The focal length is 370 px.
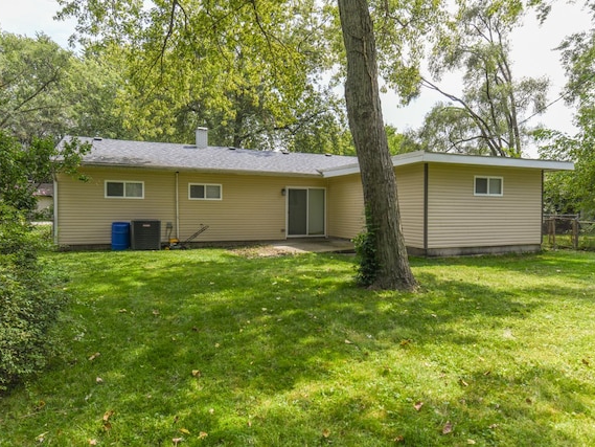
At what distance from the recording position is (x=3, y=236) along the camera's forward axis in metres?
2.89

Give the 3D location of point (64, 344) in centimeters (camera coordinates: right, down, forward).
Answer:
(-205, 107, 332)

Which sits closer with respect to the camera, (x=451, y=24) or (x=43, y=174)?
(x=43, y=174)

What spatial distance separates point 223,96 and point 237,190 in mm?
2925

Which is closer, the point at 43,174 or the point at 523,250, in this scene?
the point at 43,174

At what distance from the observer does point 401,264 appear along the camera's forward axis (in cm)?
561

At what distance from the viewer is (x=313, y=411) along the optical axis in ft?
7.73

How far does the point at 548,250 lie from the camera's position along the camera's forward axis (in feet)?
36.9

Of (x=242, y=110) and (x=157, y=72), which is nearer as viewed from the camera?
(x=157, y=72)

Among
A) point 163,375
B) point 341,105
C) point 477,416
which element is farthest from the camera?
point 341,105

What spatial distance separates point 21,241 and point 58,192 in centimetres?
791

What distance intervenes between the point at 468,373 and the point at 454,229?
23.9ft

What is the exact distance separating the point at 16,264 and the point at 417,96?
1976cm

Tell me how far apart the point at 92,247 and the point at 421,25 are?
11.3 meters

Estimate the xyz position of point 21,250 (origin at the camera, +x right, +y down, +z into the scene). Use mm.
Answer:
(-2338, 230, 3197)

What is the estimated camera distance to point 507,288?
586 cm

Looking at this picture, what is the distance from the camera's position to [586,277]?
6865 mm

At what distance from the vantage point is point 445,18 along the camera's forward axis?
35.2 ft

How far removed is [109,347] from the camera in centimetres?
342

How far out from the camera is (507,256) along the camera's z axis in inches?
383

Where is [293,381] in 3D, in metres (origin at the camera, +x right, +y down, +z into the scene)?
(-0.03, 1.17, 2.76)

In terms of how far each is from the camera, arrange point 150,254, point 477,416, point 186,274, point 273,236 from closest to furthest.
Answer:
point 477,416
point 186,274
point 150,254
point 273,236

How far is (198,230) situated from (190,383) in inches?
361
